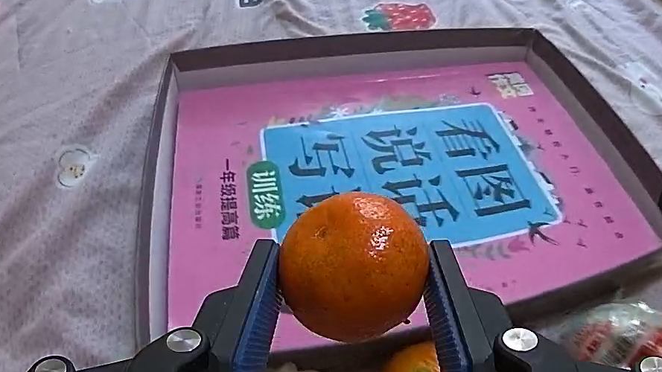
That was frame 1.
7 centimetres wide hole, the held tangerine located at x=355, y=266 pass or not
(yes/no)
Yes.

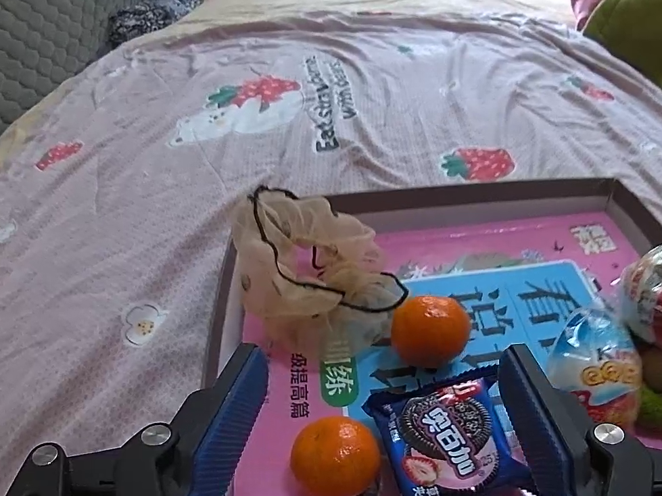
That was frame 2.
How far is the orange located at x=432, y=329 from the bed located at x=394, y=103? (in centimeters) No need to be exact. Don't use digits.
Thirty-three centimetres.

